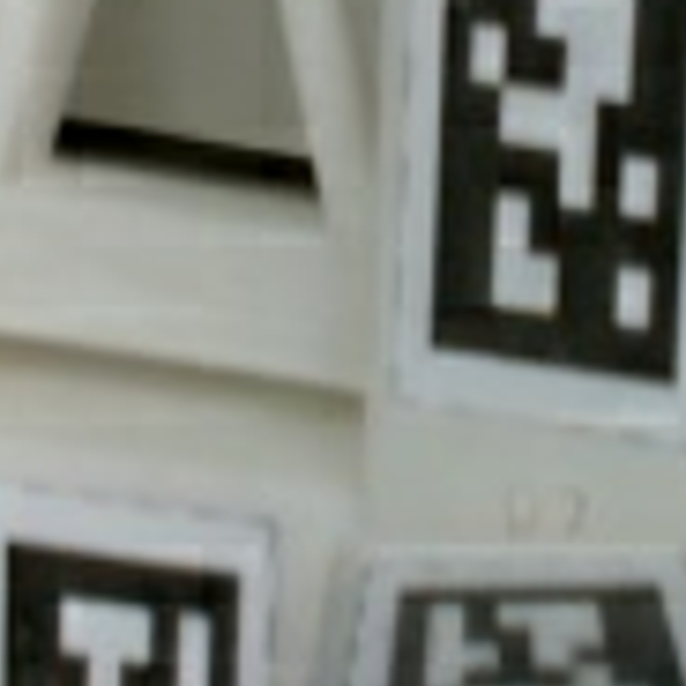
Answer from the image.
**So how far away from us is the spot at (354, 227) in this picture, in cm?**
10.6 cm

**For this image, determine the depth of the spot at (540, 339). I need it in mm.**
98 mm

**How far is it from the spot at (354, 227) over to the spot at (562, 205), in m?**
0.020 m

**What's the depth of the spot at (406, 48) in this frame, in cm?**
9.7 cm

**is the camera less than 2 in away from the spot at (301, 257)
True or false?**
false

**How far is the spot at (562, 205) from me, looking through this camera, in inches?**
3.8 in

